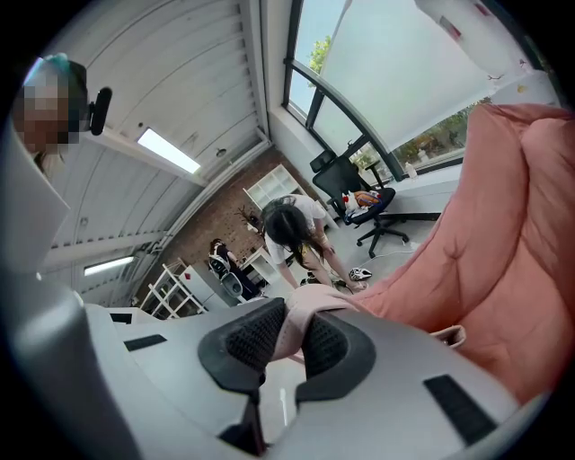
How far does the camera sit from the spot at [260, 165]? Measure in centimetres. It's roughly 353.6 cm from the lens.
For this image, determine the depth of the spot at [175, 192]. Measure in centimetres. 261.7 cm or so.
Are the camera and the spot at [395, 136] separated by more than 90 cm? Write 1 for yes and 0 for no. 1
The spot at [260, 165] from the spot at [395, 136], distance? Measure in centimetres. Looks like 322.1 cm.
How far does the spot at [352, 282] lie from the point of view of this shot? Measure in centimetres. Its depth is about 125.8 cm.
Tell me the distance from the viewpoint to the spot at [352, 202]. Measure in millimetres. The camera is 1341 mm from the spot at [352, 202].
